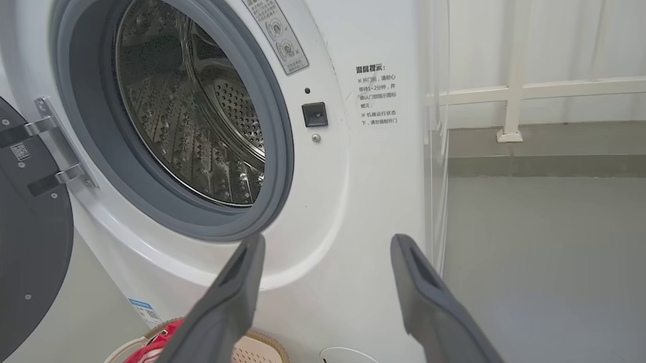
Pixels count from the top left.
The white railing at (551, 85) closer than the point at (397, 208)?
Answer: nope
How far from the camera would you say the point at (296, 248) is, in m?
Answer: That's 0.384 meters.
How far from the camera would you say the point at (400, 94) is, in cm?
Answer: 23.5 centimeters.
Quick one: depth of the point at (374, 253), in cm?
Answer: Roughly 32.0 centimeters from the viewpoint.
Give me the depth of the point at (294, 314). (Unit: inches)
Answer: The depth is 16.8 inches.
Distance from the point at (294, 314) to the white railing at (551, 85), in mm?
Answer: Just about 926 millimeters.
